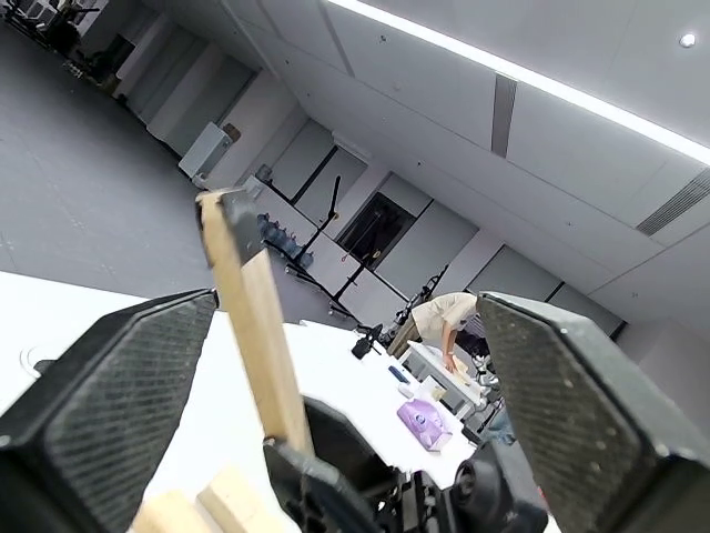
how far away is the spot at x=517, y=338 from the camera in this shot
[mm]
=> Approx. 75 mm
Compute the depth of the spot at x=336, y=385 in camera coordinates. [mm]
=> Approx. 773 mm
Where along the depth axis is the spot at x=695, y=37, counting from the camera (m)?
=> Approx. 1.416 m
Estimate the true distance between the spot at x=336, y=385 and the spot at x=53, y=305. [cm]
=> Approx. 53.8 cm
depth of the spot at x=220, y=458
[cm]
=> Approx. 36.3 cm
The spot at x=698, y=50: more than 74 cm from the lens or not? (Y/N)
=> Y
